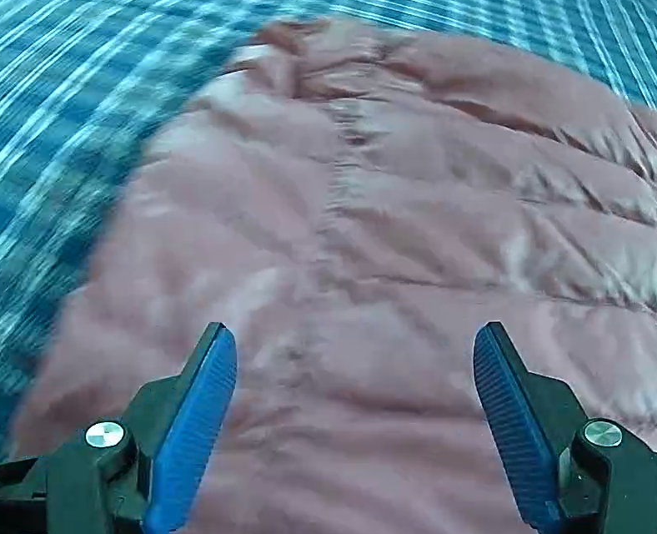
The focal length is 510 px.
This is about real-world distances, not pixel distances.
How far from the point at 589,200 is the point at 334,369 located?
0.523 ft

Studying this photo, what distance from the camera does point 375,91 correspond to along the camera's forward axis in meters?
0.285

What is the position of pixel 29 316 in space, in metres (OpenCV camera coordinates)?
(-0.140, 0.027, 0.210)

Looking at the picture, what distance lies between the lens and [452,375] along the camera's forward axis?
17.8cm

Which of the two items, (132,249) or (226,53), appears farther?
(226,53)

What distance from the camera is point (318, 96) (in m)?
0.283

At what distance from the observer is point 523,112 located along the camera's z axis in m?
0.273

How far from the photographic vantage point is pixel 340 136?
252 mm

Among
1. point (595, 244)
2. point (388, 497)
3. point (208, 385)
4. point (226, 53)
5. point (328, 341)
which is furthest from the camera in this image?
point (226, 53)

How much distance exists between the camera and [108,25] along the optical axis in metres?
0.366

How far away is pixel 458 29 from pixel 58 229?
1.263 feet

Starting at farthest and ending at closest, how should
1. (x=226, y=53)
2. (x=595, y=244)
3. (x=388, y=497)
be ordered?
(x=226, y=53) → (x=595, y=244) → (x=388, y=497)

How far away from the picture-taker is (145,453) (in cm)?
7.5

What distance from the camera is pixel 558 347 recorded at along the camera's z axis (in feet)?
0.604

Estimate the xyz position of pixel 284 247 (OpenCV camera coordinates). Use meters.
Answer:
(-0.018, -0.008, 0.205)

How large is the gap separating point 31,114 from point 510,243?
0.993 ft

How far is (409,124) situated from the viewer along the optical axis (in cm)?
26.2

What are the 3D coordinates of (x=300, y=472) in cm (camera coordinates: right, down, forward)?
(-0.9, 6.5, 15.4)

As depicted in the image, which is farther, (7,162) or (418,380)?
(7,162)

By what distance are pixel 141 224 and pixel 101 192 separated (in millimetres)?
74

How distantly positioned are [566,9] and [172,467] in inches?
25.66

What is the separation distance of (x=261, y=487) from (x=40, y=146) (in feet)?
0.796

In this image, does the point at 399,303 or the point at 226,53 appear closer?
the point at 399,303
